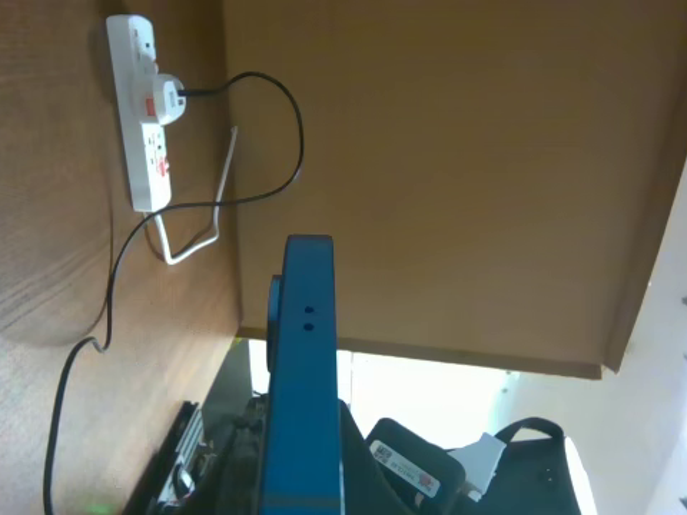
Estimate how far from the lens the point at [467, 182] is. approx. 856 mm
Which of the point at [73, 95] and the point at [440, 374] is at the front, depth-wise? the point at [73, 95]
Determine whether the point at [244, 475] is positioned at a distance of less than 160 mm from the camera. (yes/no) yes
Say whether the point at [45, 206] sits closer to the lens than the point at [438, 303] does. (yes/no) yes
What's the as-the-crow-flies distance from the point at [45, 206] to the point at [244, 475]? approx. 394 mm
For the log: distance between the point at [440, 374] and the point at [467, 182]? approx. 2071 mm
